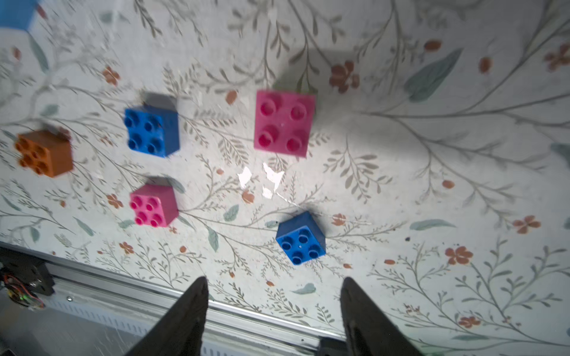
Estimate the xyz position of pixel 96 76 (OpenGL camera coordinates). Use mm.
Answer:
(-148, 75, -164)

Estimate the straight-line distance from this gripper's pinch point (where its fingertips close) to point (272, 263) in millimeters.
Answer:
119

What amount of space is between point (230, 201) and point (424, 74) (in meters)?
0.169

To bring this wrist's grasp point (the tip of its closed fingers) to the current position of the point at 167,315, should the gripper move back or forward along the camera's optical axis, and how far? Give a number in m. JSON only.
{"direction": "back", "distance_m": 0.025}

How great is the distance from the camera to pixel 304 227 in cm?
16.0

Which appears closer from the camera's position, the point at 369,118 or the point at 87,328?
the point at 369,118

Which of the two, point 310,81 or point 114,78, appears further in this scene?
point 114,78

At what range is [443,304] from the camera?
0.610 ft

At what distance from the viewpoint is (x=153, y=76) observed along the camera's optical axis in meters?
0.155

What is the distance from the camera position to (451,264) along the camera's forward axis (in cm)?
16.8

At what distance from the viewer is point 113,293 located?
0.963ft

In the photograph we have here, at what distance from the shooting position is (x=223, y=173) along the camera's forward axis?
0.177 metres

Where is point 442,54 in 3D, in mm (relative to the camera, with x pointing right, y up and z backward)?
(97, 65, -116)

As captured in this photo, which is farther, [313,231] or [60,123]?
[60,123]

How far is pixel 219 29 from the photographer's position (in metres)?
0.133

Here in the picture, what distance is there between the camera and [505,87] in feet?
0.383

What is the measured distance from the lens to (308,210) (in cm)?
17.5

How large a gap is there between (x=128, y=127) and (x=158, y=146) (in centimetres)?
2.3

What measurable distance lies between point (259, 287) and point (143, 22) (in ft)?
0.811

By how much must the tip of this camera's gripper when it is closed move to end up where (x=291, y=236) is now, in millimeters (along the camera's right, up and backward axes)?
(11, 2, -72)

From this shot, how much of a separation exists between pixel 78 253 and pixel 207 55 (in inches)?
12.20

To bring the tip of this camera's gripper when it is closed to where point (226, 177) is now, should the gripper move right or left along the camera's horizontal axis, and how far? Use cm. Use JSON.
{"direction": "left", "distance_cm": 4.5}

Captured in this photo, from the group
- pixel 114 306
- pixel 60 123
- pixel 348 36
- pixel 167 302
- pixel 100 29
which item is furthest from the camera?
pixel 114 306

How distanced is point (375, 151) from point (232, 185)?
0.391 feet

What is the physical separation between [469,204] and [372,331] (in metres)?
0.139

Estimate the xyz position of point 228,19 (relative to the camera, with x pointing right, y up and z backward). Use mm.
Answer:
(-31, 94, -130)

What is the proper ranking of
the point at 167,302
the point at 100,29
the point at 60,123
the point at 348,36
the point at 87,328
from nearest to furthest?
the point at 348,36 → the point at 100,29 → the point at 60,123 → the point at 167,302 → the point at 87,328
